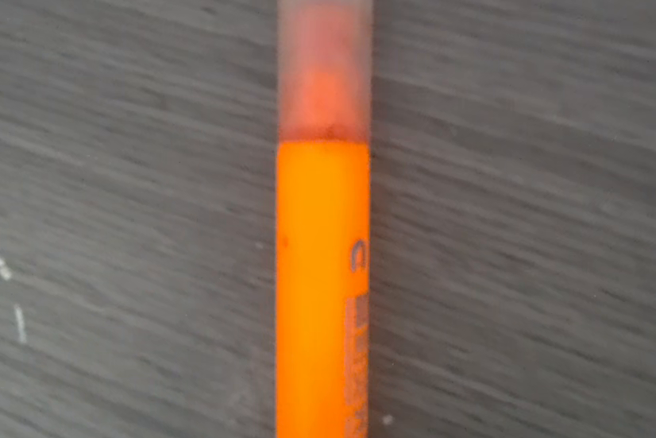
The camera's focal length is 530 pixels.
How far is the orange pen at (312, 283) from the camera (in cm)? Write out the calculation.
Actual span: about 1.4 cm
Opposite edges: (276, 283), (368, 283)
Apparent span = 368 - 276 = 92 px
Depth = focal length * actual span / apparent span = 530 * 1.4 / 92 = 8.1 cm
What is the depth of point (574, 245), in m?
0.086
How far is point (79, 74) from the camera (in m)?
0.101
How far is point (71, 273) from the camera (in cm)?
10.5
